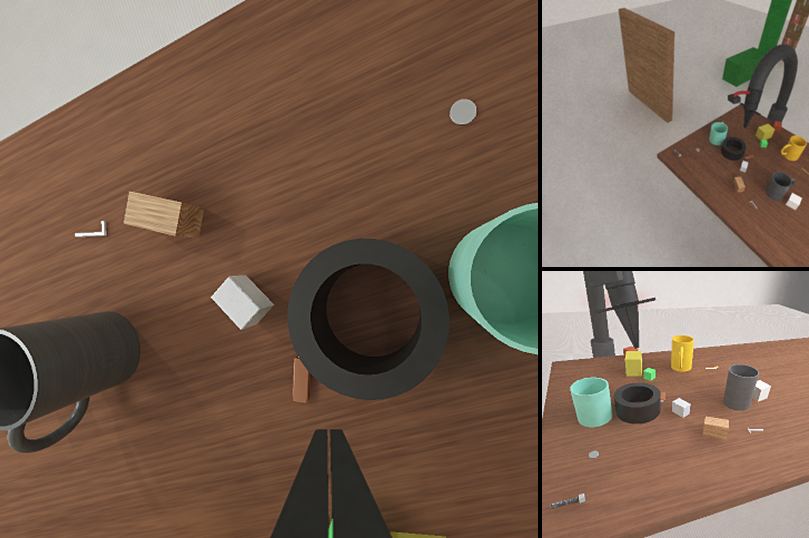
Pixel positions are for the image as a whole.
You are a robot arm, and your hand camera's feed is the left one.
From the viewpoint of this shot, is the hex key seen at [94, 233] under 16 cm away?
Nope.
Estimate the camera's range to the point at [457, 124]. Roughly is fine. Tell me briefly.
24 cm, roughly.
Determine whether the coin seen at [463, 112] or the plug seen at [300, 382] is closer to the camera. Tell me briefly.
The coin, it seems.
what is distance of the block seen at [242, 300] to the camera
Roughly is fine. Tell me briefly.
About 29 cm.
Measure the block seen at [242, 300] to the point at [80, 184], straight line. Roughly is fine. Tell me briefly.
22 cm or so.
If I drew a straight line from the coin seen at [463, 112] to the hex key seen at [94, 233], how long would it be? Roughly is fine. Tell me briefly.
Just about 35 cm.
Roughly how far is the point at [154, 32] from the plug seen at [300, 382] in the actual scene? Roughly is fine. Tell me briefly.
145 cm or so.
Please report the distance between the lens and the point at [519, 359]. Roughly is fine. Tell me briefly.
23 cm from the camera.
